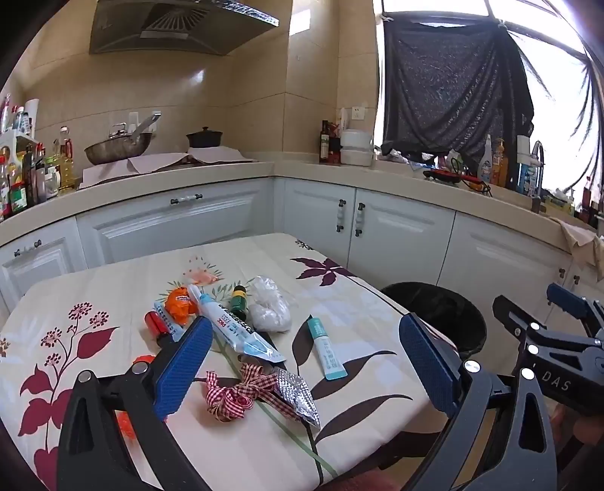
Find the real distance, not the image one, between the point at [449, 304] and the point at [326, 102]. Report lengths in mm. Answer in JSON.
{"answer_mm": 1234}
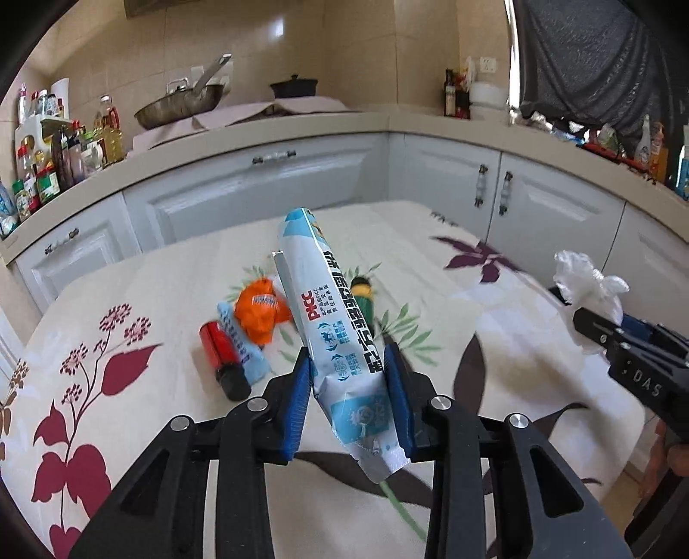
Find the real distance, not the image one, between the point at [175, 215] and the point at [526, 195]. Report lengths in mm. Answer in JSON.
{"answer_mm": 859}
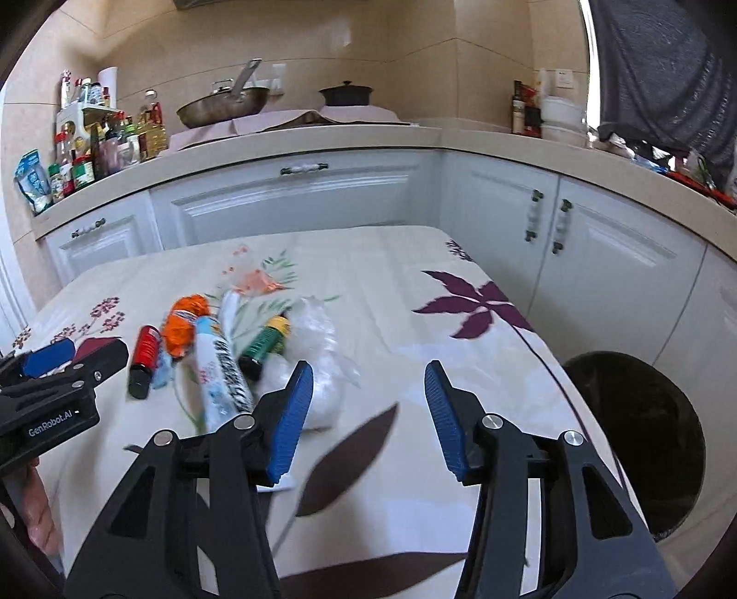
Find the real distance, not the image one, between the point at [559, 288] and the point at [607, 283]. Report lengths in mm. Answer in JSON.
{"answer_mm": 123}
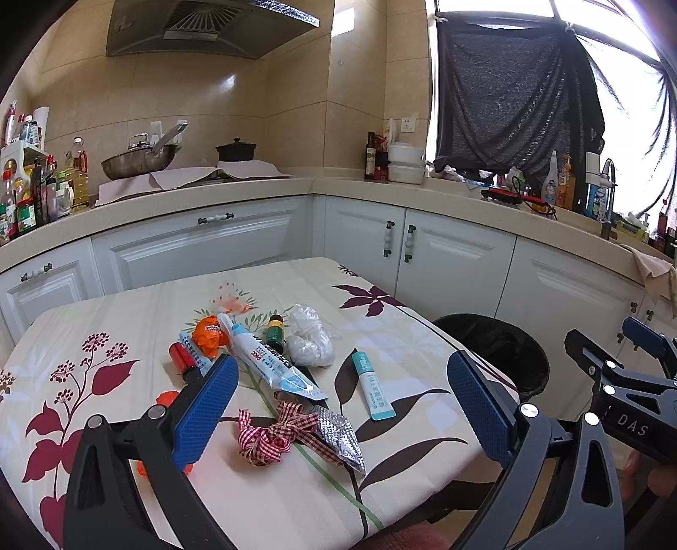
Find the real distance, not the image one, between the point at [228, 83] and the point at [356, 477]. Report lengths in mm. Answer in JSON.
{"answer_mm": 1573}
